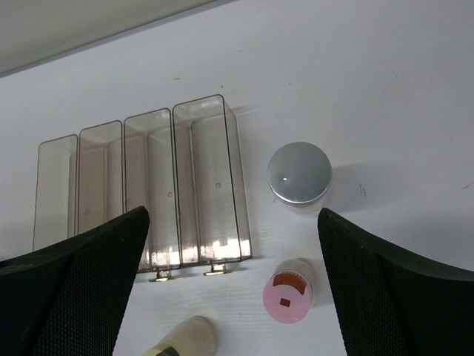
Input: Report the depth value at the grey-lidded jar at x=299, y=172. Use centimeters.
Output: Approximately 26.1 centimeters.
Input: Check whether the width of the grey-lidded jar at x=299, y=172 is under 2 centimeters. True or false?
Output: false
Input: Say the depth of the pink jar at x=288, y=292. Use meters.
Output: Somewhere near 0.281 meters.
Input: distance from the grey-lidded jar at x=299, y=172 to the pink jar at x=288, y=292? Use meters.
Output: 0.118 meters or so.
